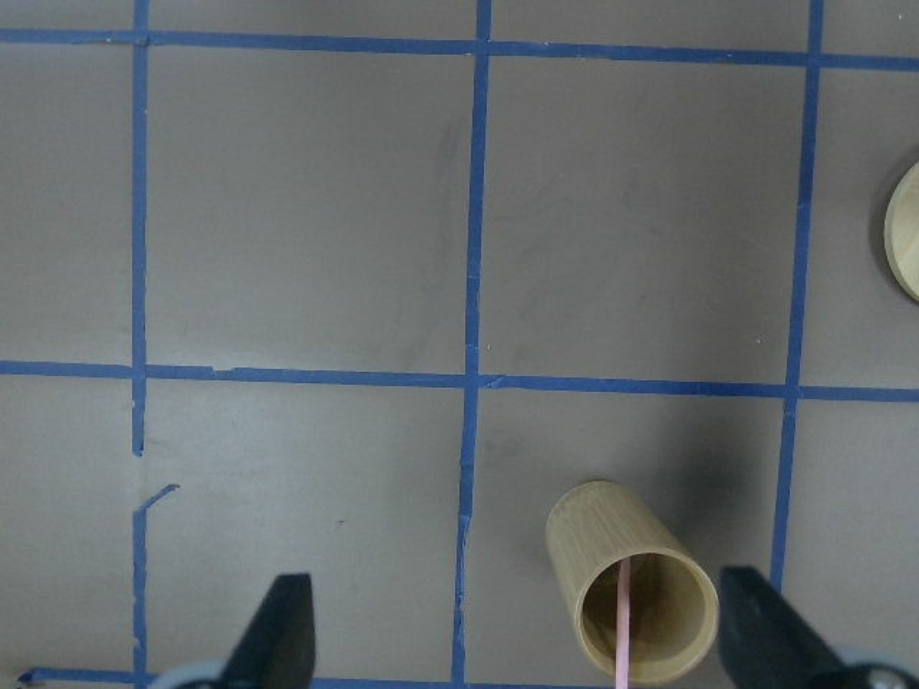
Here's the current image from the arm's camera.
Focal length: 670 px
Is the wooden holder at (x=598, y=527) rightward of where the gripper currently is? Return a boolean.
true
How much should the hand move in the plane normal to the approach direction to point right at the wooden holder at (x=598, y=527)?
right by 72 mm and down by 84 mm
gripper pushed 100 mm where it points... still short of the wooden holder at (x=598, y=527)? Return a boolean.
true
